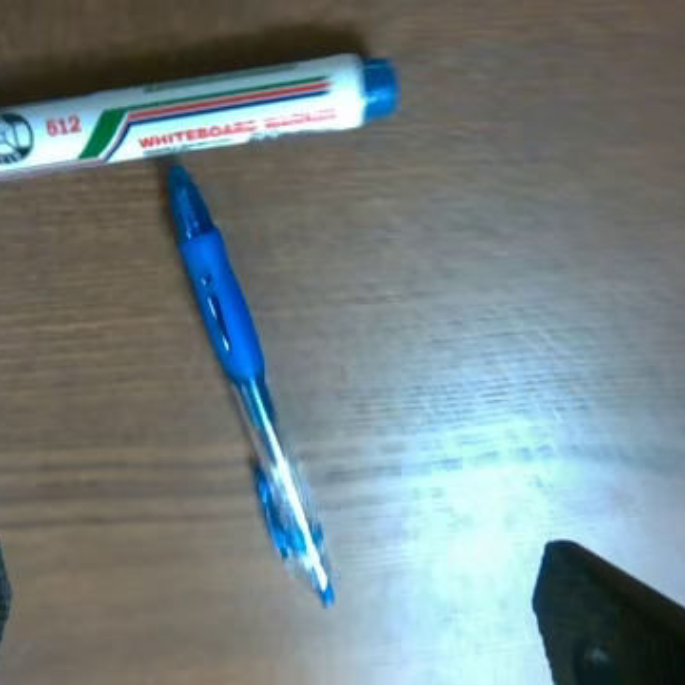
<question>Using top-left origin pixel coordinates, which of the blue-capped marker located at (328, 94) or the blue pen located at (286, 503) has the minimum vertical coordinate?
A) the blue-capped marker
B) the blue pen</question>
<answer>A) the blue-capped marker</answer>
<question>A curtain is lowered over the photo from its top edge. Which of the blue-capped marker located at (328, 94) or the blue pen located at (286, 503) gets covered first?
A) the blue-capped marker
B) the blue pen</question>
<answer>A) the blue-capped marker</answer>
